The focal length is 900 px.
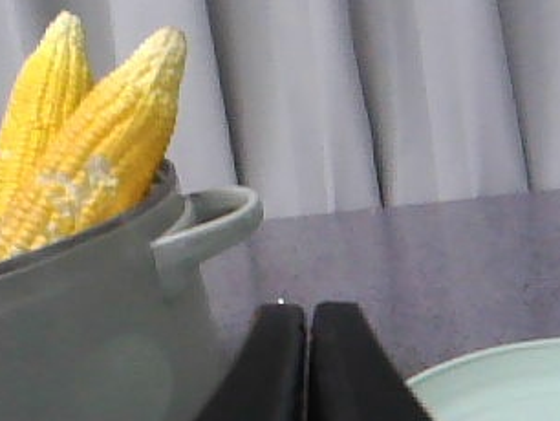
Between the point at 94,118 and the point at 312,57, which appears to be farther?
the point at 312,57

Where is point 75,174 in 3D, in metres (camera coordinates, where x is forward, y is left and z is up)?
(0.380, 0.084, 0.015)

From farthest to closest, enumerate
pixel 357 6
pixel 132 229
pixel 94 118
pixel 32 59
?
pixel 357 6
pixel 32 59
pixel 94 118
pixel 132 229

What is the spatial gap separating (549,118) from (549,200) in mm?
77

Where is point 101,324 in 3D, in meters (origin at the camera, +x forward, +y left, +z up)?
(0.334, 0.064, -0.041)

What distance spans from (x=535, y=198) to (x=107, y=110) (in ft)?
1.539

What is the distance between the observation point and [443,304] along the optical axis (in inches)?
22.64

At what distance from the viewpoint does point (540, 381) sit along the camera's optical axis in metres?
0.424

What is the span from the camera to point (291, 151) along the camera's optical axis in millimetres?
819

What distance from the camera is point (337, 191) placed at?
2.662ft

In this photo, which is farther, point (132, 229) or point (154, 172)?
point (154, 172)

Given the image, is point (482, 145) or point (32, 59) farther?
point (482, 145)

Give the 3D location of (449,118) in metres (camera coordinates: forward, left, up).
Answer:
(0.787, -0.148, 0.081)

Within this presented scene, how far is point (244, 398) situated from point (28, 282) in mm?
236

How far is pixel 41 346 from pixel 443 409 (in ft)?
0.614

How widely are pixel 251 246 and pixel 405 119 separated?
18.0 centimetres

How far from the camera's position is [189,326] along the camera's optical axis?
0.383 meters

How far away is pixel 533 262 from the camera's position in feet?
2.036

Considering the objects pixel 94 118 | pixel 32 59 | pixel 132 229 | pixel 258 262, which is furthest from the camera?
pixel 258 262

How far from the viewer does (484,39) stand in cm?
75.2

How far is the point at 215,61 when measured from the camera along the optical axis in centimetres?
79.0

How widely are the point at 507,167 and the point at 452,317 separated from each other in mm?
274

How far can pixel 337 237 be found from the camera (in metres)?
0.743
